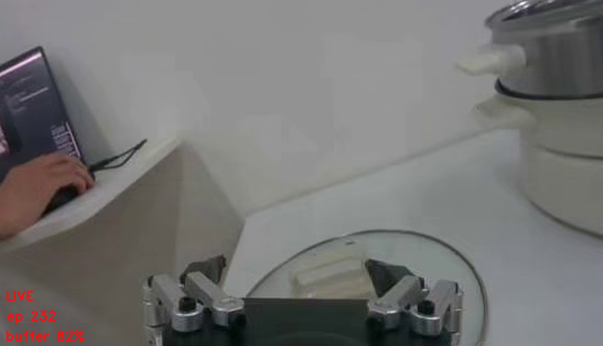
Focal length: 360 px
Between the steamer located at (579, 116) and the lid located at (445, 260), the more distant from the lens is the lid.
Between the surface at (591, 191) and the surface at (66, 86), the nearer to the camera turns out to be the surface at (591, 191).
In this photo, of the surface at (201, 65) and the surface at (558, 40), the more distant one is the surface at (201, 65).
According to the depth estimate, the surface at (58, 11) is 25 inches from the camera.
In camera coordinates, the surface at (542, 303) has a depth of 12 inches.
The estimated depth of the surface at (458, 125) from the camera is 26 inches.
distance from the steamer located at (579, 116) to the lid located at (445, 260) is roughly 7 inches
